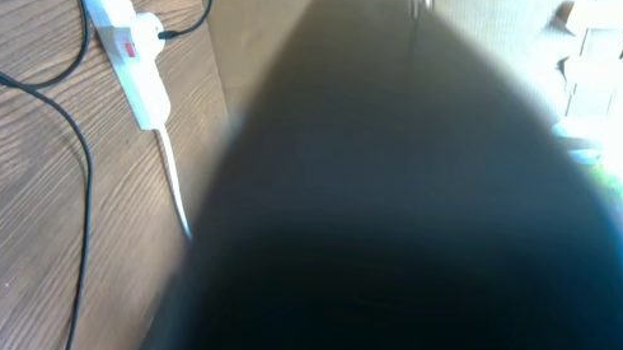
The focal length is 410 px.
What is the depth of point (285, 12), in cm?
81.4
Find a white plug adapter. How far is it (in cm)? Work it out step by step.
Position in the image: (129, 31)
Endpoints: (110, 55), (160, 32)
Size in pixels = √((160 − 110)² + (55 − 32)²) = 55 px
True size ≈ 6.5 cm
Depth = focal length × true size / size in pixels = 410 × 6.5 / 55 = 48.5 cm
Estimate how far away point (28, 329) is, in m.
0.367
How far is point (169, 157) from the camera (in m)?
0.636
